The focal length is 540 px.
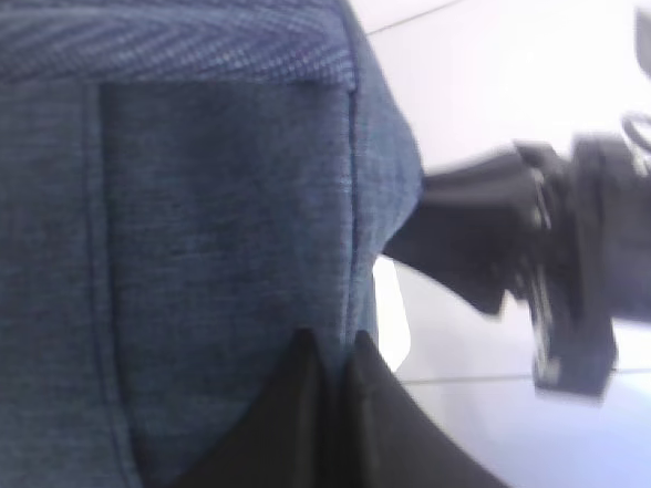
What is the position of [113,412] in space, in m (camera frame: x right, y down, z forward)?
(-0.042, 0.033, 0.110)

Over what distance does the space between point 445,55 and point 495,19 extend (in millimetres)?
84

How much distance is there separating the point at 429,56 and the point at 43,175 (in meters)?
0.817

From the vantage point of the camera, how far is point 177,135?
107 millimetres

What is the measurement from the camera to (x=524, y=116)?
2.587 feet

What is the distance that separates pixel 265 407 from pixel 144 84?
0.064 meters

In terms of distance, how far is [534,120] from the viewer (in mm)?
784

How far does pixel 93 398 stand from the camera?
10.9 cm

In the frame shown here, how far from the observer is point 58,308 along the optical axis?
0.349 feet

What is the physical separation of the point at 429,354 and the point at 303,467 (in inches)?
38.16

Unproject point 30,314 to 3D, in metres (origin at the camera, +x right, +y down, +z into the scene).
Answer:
(-0.057, 0.014, 0.106)

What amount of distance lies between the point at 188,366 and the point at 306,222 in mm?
38

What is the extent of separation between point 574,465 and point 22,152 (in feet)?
3.250

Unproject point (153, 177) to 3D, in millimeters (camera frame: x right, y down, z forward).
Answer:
(-34, -13, 107)

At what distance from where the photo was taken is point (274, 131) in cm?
10.4

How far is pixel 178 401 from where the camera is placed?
0.364 feet

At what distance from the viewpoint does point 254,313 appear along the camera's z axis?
11.0 centimetres

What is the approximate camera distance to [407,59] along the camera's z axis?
85.7cm

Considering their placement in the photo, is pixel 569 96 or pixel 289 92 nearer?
pixel 289 92

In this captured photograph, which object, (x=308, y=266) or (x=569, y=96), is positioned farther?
(x=569, y=96)

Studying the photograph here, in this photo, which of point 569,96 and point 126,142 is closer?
point 126,142
